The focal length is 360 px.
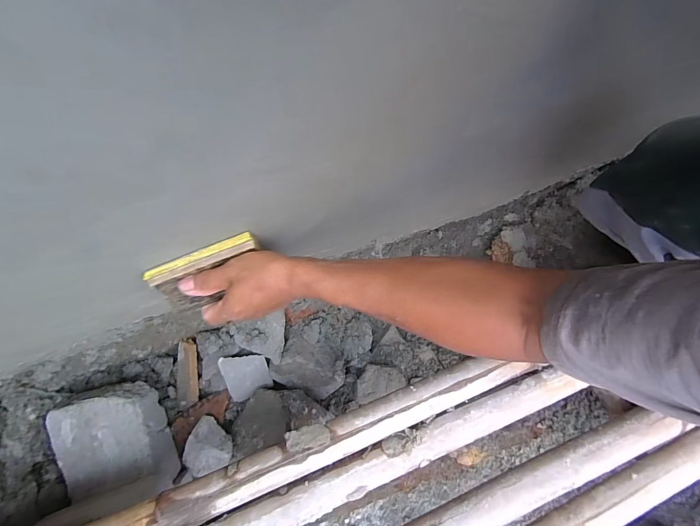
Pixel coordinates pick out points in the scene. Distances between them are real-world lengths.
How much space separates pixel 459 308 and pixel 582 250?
64.3 cm

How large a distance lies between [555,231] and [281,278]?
0.675 meters

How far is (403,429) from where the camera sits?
0.437 meters

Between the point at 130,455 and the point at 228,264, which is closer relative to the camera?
the point at 228,264

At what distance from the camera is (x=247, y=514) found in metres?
0.388

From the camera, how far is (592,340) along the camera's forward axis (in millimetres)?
213

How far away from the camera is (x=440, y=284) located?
0.291m

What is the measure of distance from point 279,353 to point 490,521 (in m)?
0.386

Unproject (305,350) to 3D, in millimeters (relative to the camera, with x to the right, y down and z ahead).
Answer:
(-81, 161, 654)

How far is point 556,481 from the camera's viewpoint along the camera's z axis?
41.6 centimetres

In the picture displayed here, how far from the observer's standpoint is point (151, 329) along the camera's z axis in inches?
22.59

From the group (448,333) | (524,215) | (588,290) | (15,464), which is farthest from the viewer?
(524,215)

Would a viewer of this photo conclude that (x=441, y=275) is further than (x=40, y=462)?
No

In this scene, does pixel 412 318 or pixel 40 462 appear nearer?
pixel 412 318

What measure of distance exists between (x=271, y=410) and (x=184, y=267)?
0.340 m

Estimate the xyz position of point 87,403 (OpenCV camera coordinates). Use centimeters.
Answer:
(-39.7, 21.3, 53.9)

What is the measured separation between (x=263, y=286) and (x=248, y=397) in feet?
1.317

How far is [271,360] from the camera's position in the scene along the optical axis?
2.066 ft

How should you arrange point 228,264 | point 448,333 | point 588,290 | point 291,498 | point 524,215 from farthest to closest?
point 524,215 > point 291,498 > point 228,264 > point 448,333 > point 588,290

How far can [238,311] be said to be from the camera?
346 mm

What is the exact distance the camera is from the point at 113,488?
0.544m

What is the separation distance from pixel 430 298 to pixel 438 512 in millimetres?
290

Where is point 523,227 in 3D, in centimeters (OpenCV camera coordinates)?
(36.2, -7.3, 75.3)
